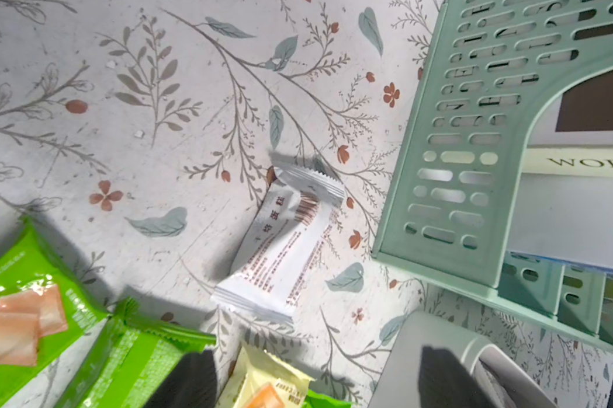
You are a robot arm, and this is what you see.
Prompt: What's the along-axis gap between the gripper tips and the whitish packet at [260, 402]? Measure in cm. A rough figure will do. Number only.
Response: 7

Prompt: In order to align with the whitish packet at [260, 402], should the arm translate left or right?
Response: left

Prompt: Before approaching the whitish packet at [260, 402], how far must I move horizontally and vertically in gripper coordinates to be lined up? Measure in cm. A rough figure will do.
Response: left: 3 and down: 12

